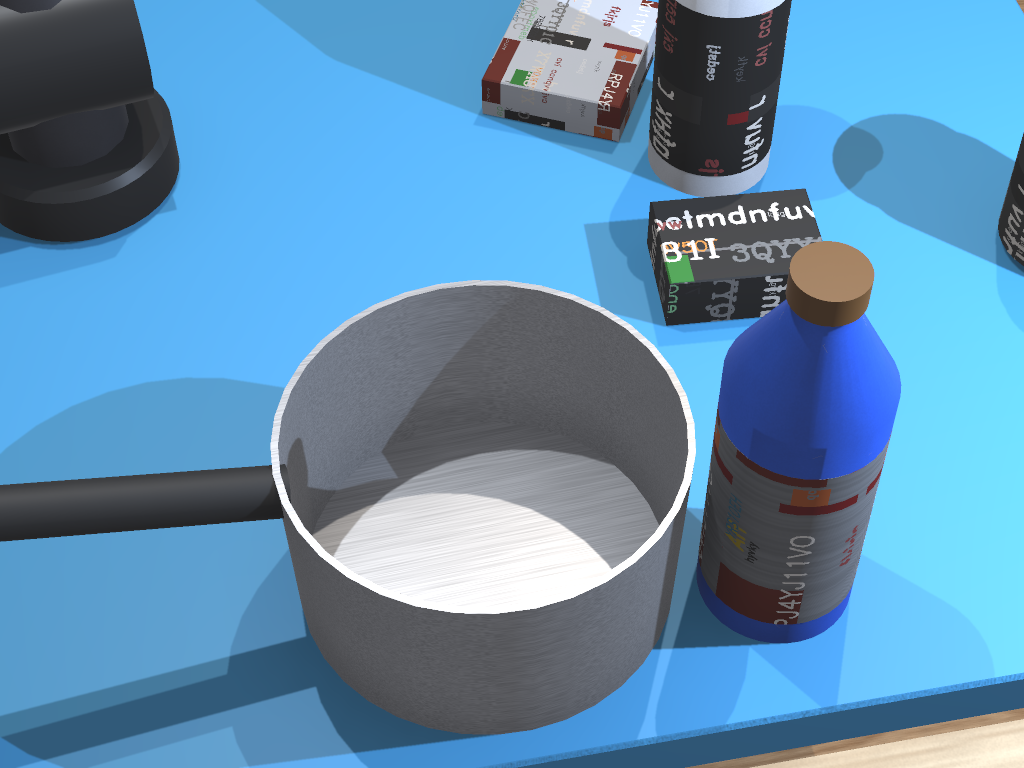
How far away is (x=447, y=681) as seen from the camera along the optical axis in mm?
705

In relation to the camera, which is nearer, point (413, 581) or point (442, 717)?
point (442, 717)

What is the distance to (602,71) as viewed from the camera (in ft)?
3.171

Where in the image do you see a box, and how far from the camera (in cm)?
(572, 64), 97.0 cm

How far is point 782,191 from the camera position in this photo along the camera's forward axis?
0.898 meters

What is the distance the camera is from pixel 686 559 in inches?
31.19

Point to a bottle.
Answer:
(797,453)

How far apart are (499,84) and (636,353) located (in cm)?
26.1

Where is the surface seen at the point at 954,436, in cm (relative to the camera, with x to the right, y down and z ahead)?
(20.7, 2.5, 83.6)

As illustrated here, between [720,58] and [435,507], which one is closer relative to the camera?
[435,507]

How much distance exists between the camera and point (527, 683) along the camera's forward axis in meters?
0.707

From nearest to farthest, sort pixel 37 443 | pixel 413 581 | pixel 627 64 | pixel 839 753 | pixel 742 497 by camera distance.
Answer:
pixel 839 753
pixel 742 497
pixel 413 581
pixel 37 443
pixel 627 64

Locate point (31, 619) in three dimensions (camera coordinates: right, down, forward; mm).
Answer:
(-208, 102, 774)

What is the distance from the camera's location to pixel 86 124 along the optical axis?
89.1 cm

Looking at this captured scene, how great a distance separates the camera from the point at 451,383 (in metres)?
0.814

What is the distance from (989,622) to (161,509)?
0.354 meters

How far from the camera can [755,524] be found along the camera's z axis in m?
0.707

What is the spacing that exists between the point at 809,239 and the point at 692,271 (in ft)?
0.205

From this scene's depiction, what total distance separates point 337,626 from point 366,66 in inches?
15.88
